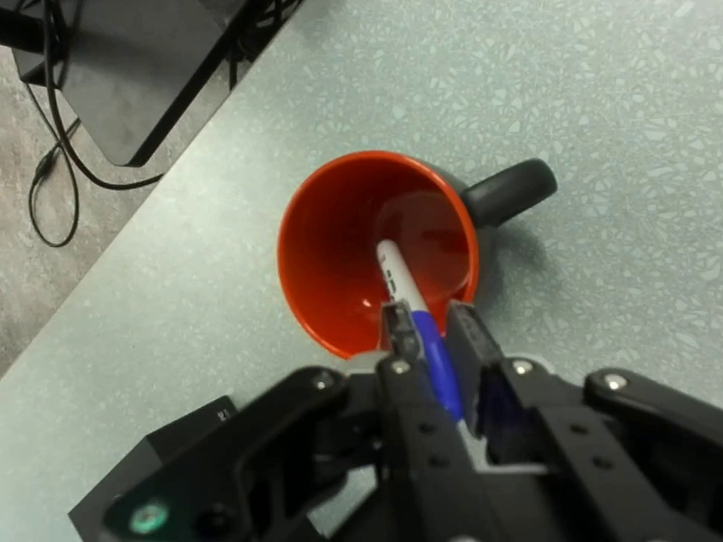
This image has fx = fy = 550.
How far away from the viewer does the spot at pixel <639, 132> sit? About 257 mm from the camera.
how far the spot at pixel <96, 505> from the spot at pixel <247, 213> ~204 mm
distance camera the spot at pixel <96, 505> Around 331 mm.
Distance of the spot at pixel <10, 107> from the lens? 1535 mm or so.
